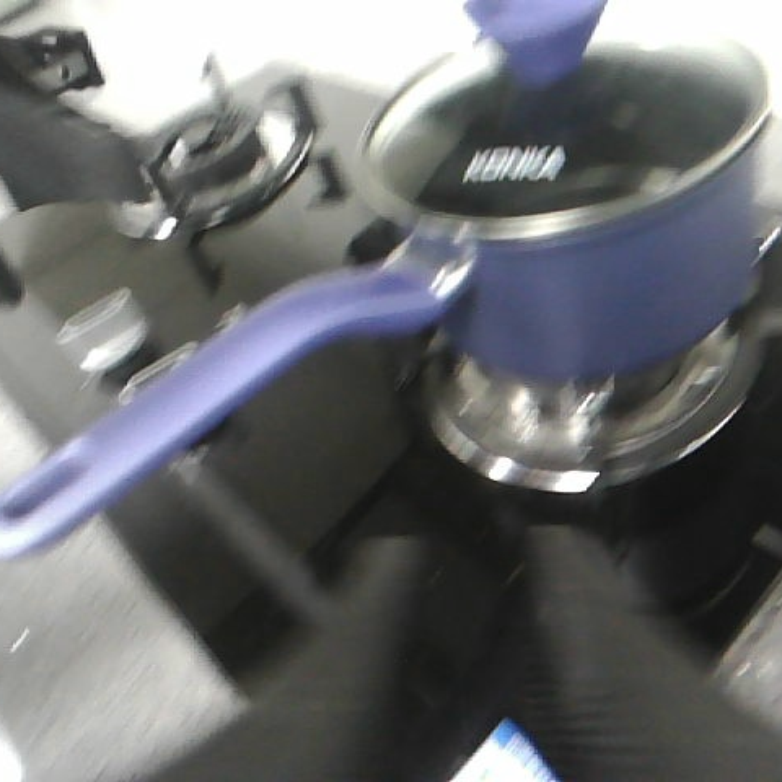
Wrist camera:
I need the offset from my fingertips to the lid located at 489,153 along my own left/right, up/down and forward/back axes. A rough figure will do.
Answer:
0.01 m to the right, then 0.04 m up, then 0.22 m forward
